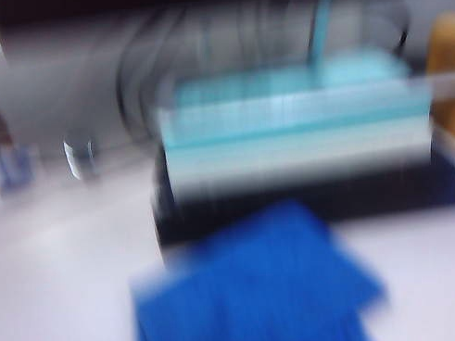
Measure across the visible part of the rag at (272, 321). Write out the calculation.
True size: about 17.3 cm
Opposite edges: (135, 321), (361, 321)
Apparent size = 361 - 135 = 226 px
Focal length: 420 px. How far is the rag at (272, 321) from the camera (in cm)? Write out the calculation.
Depth = focal length * true size / apparent size = 420 * 17.3 / 226 = 32.2 cm
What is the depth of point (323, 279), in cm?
33.6
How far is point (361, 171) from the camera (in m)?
0.408
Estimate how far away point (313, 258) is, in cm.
35.3
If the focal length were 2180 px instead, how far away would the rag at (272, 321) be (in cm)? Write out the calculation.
Depth = focal length * true size / apparent size = 2180 * 17.3 / 226 = 166.9 cm
